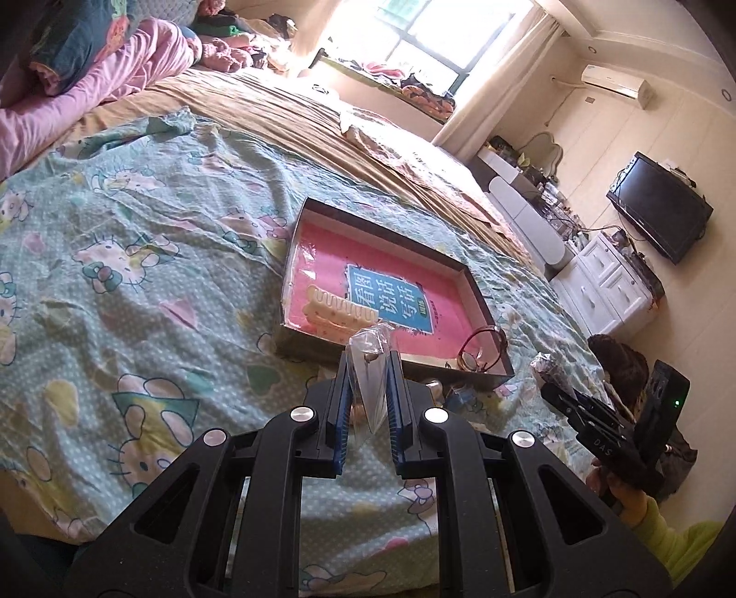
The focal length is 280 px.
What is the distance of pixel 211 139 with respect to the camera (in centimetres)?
42.4

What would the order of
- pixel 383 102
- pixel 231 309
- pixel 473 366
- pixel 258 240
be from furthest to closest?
pixel 383 102, pixel 473 366, pixel 258 240, pixel 231 309

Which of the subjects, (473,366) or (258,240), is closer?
(258,240)

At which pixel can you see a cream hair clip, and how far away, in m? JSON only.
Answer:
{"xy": [338, 313], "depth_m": 0.253}

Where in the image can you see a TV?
(663, 214)

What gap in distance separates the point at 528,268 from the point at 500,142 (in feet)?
7.859

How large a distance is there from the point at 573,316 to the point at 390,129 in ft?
4.761

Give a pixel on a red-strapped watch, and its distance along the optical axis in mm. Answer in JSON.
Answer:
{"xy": [481, 352], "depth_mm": 388}

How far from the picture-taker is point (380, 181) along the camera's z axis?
680 mm

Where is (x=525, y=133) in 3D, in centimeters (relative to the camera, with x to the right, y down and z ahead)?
(170.7, -172.9, 235.6)

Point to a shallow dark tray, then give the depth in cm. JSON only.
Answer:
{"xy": [445, 299], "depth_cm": 43.7}

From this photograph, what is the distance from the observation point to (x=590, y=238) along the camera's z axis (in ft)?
4.893

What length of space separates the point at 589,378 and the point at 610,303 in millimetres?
918

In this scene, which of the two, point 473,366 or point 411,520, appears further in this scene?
point 473,366

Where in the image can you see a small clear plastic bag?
[370, 368]

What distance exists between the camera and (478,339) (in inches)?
15.91

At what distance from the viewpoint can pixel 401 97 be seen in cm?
230.2

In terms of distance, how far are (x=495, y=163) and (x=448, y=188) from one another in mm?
1754

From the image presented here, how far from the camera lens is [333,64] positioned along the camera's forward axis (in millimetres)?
2038

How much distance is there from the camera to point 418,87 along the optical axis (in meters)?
2.279

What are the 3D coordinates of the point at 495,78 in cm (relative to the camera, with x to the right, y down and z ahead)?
(124.3, -208.2, 194.9)

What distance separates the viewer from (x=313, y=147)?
2.059 feet
